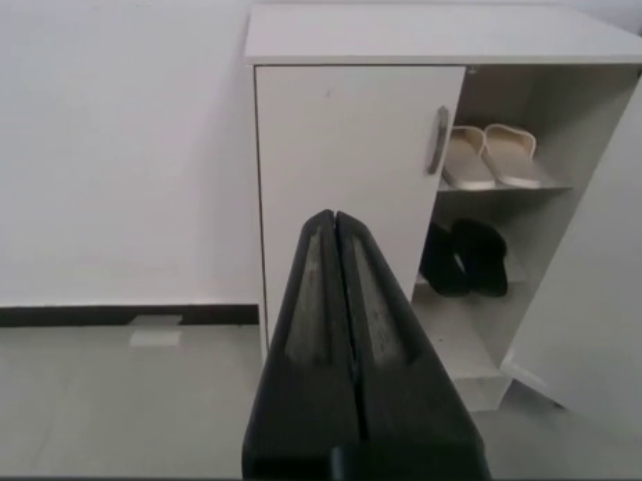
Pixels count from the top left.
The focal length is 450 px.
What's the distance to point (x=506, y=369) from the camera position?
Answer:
0.894 m
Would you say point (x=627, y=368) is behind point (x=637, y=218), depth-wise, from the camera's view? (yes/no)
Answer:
yes
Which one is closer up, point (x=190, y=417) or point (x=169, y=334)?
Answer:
point (x=190, y=417)
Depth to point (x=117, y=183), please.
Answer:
0.861 m
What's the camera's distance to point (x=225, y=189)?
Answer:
0.893 m
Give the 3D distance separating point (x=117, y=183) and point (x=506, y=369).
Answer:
0.851 m
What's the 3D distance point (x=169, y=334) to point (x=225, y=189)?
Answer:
0.430 m
